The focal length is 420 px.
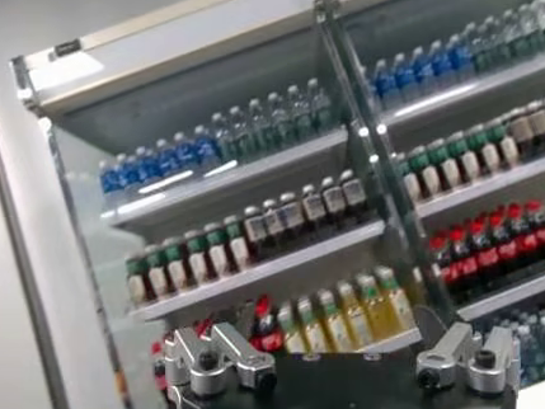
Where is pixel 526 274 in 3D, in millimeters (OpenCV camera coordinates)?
(850, 235, 1324)

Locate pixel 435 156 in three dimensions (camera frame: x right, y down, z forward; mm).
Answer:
(567, -166, 1420)

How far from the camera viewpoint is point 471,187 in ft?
4.470

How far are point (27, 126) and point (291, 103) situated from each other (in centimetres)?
149.8

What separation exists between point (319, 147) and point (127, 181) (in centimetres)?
68.3

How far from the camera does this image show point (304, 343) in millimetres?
1343

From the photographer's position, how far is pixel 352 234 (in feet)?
4.542

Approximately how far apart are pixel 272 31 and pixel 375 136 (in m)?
0.479

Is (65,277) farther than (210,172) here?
Yes

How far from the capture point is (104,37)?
4.463ft

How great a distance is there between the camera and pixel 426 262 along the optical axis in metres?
1.240

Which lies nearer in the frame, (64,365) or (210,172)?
(210,172)

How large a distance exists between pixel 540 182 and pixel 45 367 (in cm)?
238.3

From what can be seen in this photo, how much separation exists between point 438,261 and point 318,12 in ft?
2.965

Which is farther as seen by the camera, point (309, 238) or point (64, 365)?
point (64, 365)

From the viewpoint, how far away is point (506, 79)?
4.705 feet

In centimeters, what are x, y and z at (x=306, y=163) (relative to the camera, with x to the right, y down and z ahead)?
(13.2, -15.5, 158.1)

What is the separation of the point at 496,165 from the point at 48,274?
203.8cm

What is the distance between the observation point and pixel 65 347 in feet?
6.708

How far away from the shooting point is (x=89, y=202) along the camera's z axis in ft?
4.858

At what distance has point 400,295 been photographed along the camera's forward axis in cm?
133.8
